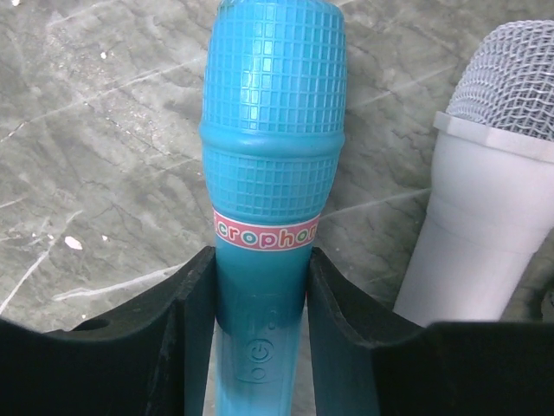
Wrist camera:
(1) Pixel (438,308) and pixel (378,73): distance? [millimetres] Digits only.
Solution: 87
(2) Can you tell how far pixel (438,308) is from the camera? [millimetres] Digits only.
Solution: 131
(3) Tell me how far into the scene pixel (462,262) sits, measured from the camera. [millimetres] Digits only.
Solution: 122
